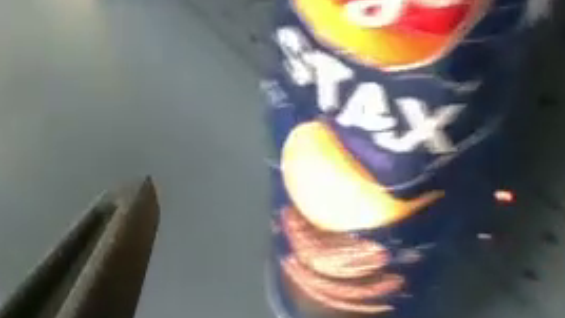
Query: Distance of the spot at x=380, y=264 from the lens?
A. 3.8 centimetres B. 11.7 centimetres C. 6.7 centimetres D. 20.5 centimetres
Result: D
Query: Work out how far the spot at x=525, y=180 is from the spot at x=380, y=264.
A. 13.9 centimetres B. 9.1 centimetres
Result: B
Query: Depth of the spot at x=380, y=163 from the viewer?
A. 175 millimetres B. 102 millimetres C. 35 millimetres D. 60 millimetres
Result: A
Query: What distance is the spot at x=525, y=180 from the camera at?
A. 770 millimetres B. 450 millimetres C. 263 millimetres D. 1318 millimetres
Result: C
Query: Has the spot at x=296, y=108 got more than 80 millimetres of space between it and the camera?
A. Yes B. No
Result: A
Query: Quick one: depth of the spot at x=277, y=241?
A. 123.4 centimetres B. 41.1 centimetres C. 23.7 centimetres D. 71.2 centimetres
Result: C
